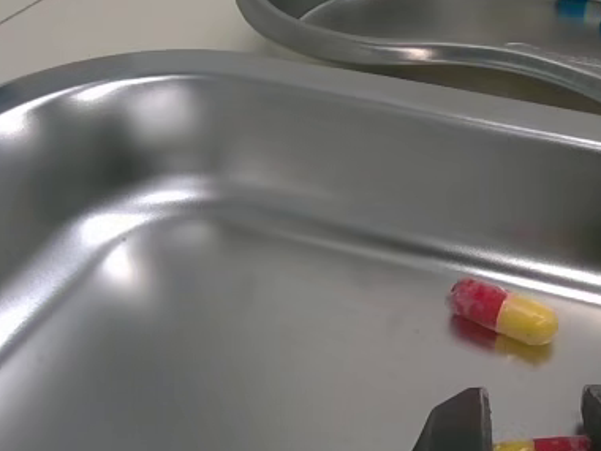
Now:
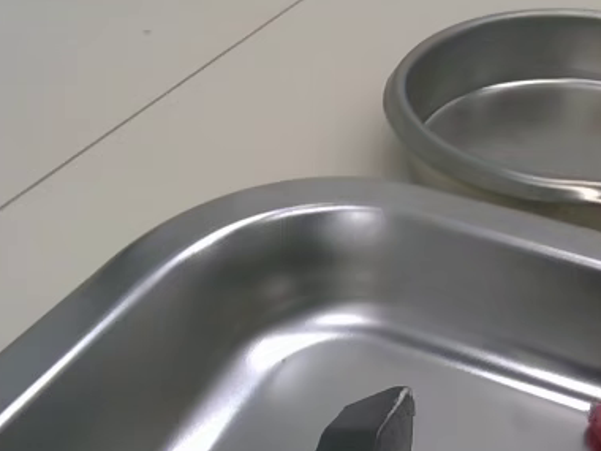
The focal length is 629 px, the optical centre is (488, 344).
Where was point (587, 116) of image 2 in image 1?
[470, 12]
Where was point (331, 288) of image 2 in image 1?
[168, 164]
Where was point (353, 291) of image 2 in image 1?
[197, 171]
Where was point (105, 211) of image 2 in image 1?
out of view
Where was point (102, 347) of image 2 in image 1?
out of view
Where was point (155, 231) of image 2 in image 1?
out of view
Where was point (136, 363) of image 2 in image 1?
out of view
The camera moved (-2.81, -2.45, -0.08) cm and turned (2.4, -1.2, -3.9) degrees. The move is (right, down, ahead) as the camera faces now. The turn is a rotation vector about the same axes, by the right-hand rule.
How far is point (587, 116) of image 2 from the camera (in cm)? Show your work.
Match in image 1: (470, 12)
Lens distortion: small
Without the rotation = (470, 12) rotated by (-2.4, 1.2, 3.9) degrees = (505, 45)
Parallax in x = 505 - 587 = -82 px
Pixels from centre = 505 - 488 = 17 px
Depth = (focal length * move right - pixels from centre * move ahead) / parallax = (629 * (-2.81) - 17 * (-0.08)) / (-82) = (-1767.49 - (-1.36)) / (-82) = -1766.13 / (-82) = 21.5 cm
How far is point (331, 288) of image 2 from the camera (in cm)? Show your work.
Match in image 1: (168, 164)
Lens distortion: small
Without the rotation = (168, 164) rotated by (-2.4, 1.2, 3.9) degrees = (200, 173)
Parallax in x = 200 - 331 = -131 px
Pixels from centre = 200 - 488 = -288 px
Depth = (focal length * move right - pixels from centre * move ahead) / parallax = (629 * (-2.81) - (-288) * (-0.08)) / (-131) = (-1767.49 - 23.04) / (-131) = -1790.53 / (-131) = 13.7 cm
